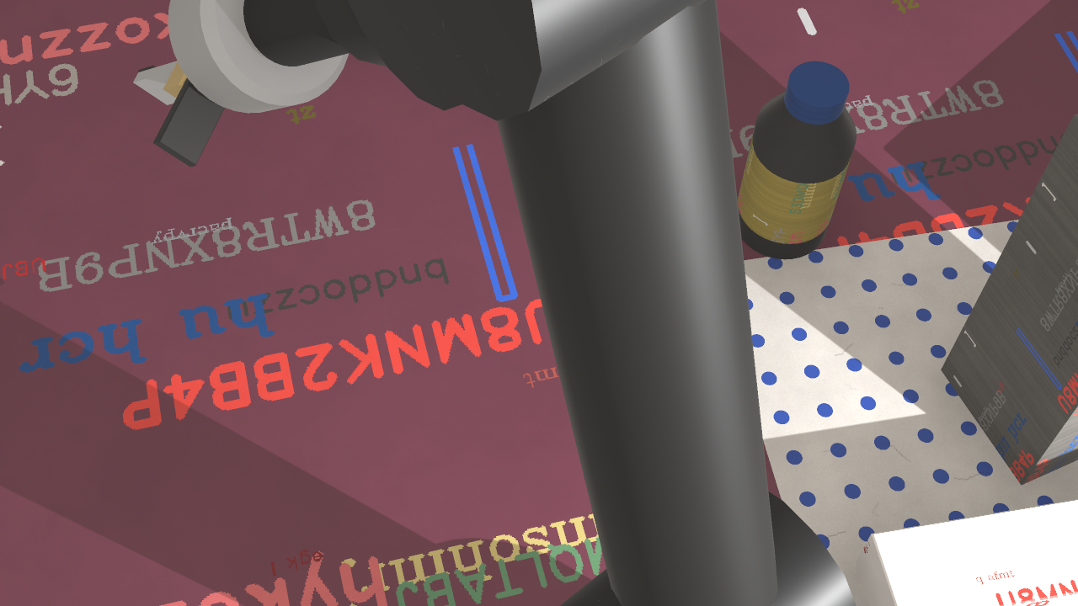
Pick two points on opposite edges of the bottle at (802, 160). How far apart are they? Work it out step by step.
Physical size ≈ 5.0 cm
Endpoints: (750, 148), (845, 171)
Size in the image = √((845 - 750)² + (171 - 148)²) = 98 px
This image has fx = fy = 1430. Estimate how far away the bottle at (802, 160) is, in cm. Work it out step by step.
Distance from the camera = focal length · physical size / size in the image = 1430 · 5.0 / 98 = 73.0 cm
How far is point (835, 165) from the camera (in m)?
0.719
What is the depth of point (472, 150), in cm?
82.1
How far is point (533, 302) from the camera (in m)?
0.766
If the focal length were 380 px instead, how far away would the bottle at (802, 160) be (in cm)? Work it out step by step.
Distance from the camera = focal length · physical size / size in the image = 380 · 5.0 / 98 = 19.4 cm
